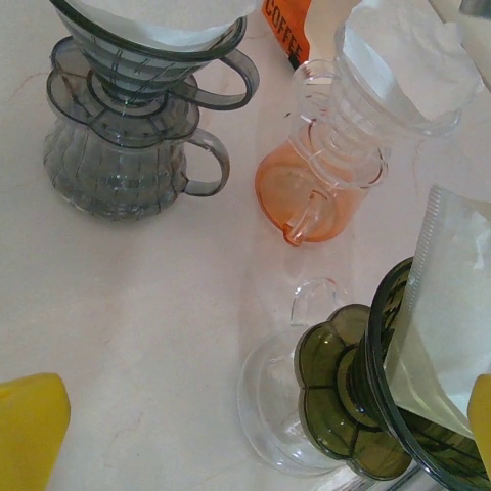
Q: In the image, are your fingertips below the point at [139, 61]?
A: yes
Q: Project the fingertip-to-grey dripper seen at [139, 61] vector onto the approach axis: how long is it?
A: 13.8 centimetres
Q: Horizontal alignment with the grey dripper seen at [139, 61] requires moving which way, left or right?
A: left
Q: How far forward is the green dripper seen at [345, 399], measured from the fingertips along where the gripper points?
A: 9.4 centimetres
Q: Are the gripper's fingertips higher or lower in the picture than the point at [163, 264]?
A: lower
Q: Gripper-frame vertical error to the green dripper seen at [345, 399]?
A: 10.2 centimetres down
